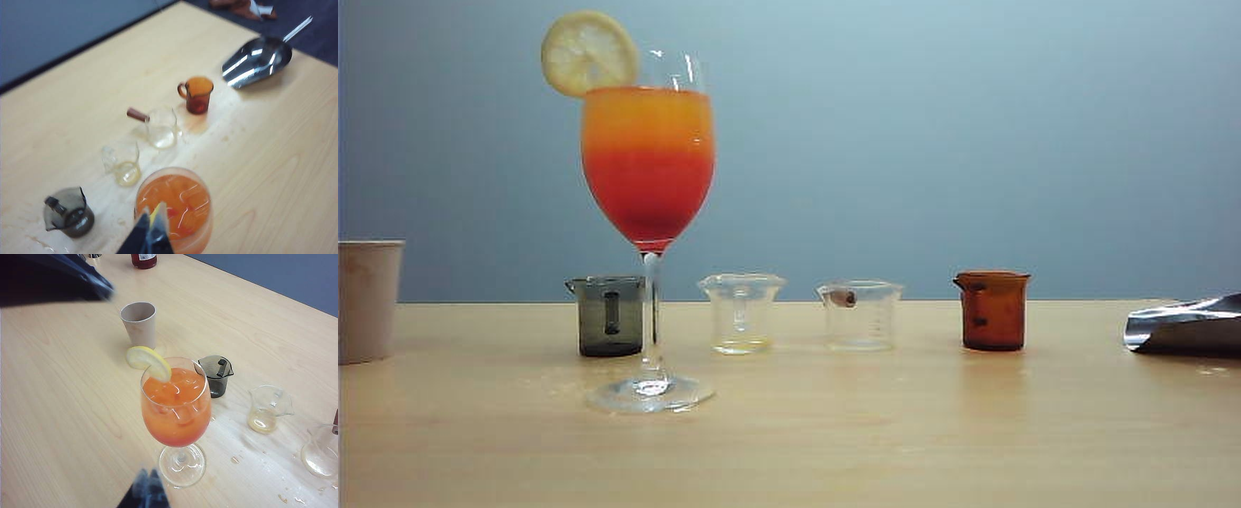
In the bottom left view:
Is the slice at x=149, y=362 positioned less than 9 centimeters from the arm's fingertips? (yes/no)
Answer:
no
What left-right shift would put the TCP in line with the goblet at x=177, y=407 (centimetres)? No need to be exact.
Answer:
1 centimeter right
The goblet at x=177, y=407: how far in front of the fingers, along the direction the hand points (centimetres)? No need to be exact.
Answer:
about 11 centimeters
